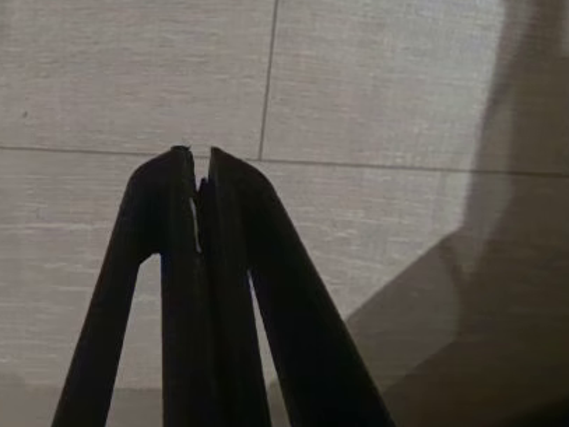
Prompt: What's the as-the-crow-flies distance from the surface at 30,17 to the surface at 527,100? Report lengths in inches.
Response: 9.4 in.

Prompt: How far into the scene is the surface at 503,233, counting from the camera? Report lengths in inches.
Response: 19.2 in.

Prompt: What depth does the camera see the surface at 347,7 at? Report lengths in inches.
Response: 17.0 in.

